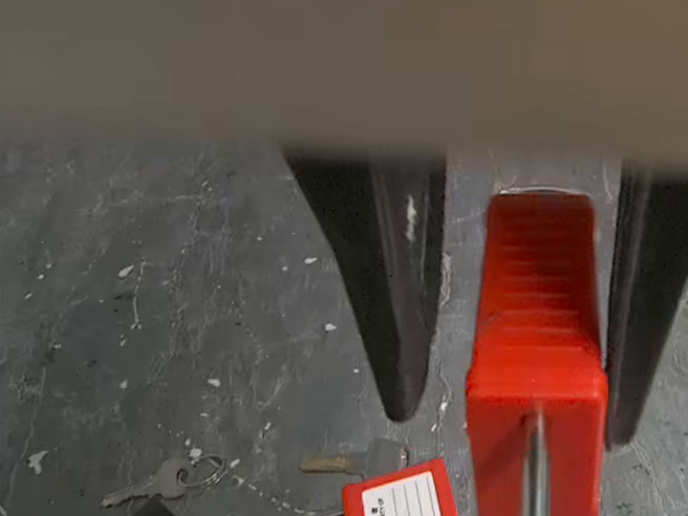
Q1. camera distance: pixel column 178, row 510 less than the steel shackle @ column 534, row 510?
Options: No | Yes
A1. No

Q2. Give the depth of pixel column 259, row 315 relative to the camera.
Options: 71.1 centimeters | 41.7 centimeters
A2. 41.7 centimeters

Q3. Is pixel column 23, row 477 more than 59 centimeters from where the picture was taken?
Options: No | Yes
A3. No

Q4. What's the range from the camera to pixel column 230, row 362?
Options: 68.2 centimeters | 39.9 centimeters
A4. 39.9 centimeters

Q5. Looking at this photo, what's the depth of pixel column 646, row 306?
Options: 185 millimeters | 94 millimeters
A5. 94 millimeters

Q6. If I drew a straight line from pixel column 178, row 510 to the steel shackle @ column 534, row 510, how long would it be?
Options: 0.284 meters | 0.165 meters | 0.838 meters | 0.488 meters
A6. 0.284 meters

